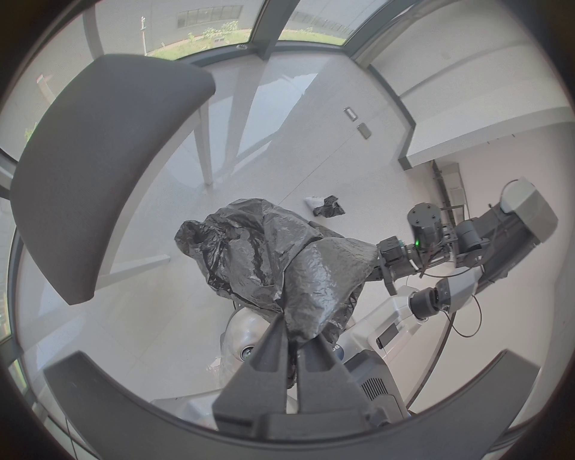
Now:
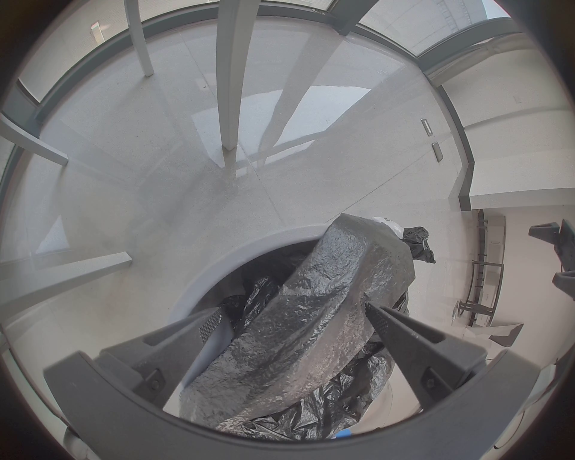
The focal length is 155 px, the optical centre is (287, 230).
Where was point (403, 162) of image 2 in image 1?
[326, 152]
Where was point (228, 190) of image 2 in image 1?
[216, 206]
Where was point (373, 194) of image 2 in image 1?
[303, 183]
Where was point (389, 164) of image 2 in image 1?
[313, 159]
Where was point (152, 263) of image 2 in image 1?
[183, 255]
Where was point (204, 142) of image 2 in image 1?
[194, 183]
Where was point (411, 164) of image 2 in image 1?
[335, 151]
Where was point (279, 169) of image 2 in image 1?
[240, 187]
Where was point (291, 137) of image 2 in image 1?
[242, 166]
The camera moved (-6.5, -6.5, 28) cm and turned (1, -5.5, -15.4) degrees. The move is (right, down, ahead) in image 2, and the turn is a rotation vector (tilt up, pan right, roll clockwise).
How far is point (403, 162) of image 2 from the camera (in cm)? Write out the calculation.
Match in image 1: (326, 152)
Lens distortion: too large to triangulate
Depth ≈ 50.6 cm
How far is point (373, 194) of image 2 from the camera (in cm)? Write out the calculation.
Match in image 1: (303, 183)
Lens distortion: too large to triangulate
Depth ≈ 43.7 cm
